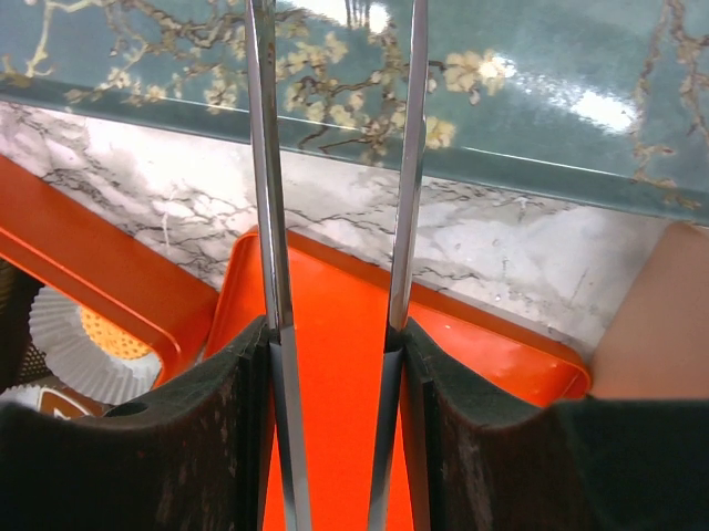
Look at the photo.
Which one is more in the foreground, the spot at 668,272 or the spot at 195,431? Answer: the spot at 195,431
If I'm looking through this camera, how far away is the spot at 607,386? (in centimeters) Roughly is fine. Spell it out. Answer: twenty-one centimetres
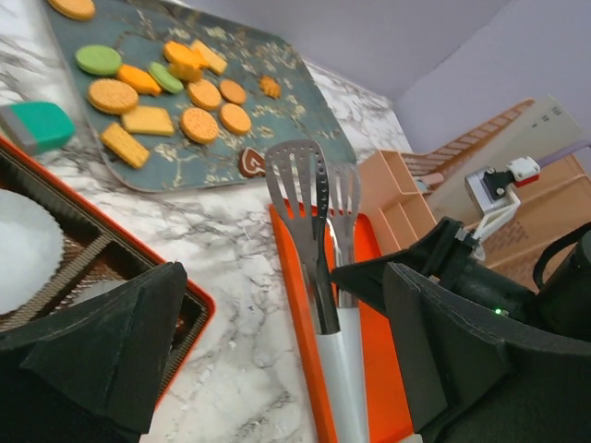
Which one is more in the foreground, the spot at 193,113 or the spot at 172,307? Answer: the spot at 172,307
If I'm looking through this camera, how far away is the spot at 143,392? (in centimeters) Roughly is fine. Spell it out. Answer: eleven centimetres
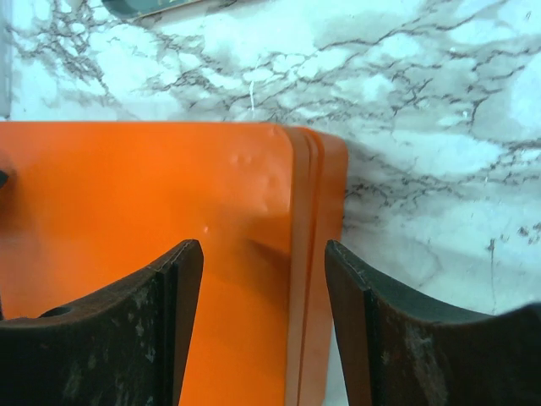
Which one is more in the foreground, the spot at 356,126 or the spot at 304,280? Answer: the spot at 304,280
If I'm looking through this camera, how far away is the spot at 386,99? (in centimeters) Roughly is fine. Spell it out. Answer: twenty centimetres
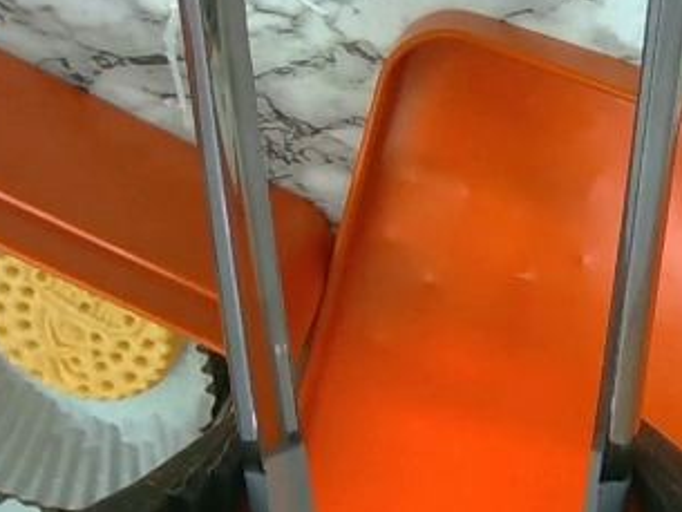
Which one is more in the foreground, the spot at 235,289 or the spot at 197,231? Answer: the spot at 235,289
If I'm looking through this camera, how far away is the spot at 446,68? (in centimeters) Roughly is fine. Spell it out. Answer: nineteen centimetres
